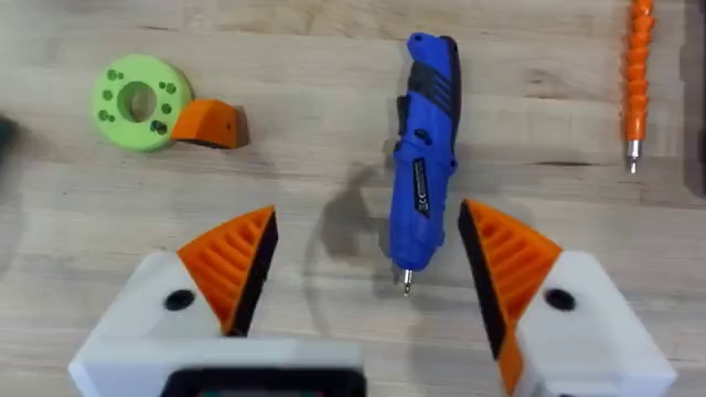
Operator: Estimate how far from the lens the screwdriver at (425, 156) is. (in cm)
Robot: about 33.8 centimeters
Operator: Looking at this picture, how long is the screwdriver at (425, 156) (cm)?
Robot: about 20.0 centimeters
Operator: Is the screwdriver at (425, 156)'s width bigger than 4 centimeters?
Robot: yes
